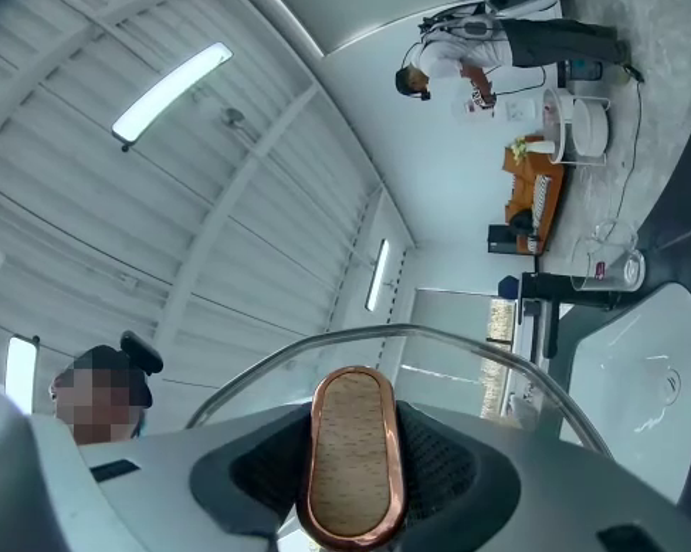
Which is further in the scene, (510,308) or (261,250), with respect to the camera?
(510,308)

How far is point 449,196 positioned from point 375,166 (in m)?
1.331

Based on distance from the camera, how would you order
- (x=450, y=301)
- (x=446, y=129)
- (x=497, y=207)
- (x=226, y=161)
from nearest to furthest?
(x=226, y=161) < (x=446, y=129) < (x=497, y=207) < (x=450, y=301)

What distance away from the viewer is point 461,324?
12.470 feet

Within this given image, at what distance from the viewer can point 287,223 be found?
2300 millimetres

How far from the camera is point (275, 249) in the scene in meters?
2.189

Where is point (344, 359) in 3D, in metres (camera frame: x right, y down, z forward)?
(-0.030, 1.312, 3.197)

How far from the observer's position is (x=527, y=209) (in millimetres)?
2463

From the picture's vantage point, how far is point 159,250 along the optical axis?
4.374 ft

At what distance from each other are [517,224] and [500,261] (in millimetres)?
1374

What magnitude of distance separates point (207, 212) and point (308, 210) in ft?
3.849

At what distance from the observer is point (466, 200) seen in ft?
10.709

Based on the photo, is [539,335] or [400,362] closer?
[539,335]

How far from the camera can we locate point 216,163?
1.644 meters

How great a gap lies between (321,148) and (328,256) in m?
1.435

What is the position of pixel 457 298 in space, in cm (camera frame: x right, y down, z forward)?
(230.0, 43.5, 405.0)

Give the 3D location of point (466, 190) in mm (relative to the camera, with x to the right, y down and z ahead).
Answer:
(1917, -1414, 3091)

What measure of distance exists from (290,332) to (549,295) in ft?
7.751

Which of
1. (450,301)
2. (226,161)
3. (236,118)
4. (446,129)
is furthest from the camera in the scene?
(450,301)

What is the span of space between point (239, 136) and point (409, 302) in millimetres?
4065

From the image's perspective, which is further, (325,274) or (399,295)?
(399,295)

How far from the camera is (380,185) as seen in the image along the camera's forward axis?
3.509 meters

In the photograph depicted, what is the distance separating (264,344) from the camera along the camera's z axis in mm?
2072
